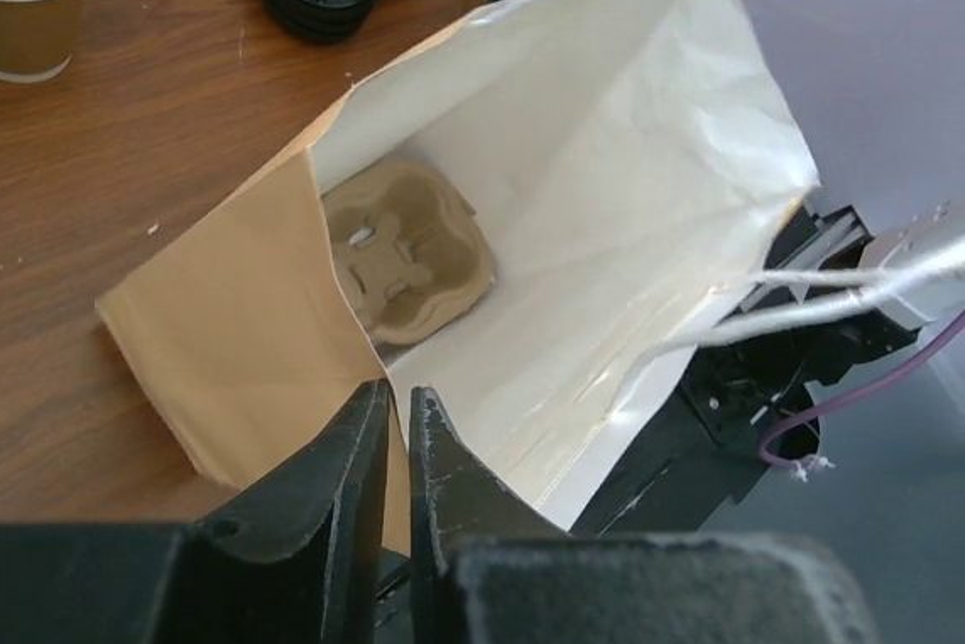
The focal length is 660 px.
Is the end effector positioned to the right of the bag at (x=553, y=152)?
Answer: No.
Would the fingertips overshoot the level of the bag at (x=553, y=152) were the gripper moved 400 millimetres forward along its axis?
Answer: Yes.
